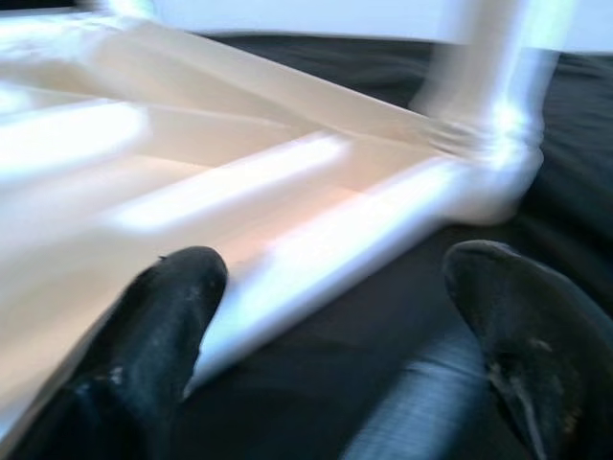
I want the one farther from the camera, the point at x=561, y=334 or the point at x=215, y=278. the point at x=215, y=278
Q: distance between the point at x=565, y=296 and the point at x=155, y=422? approx. 0.074 meters
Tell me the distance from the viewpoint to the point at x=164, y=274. approx. 0.077 meters
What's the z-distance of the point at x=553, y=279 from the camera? approx. 0.072 meters
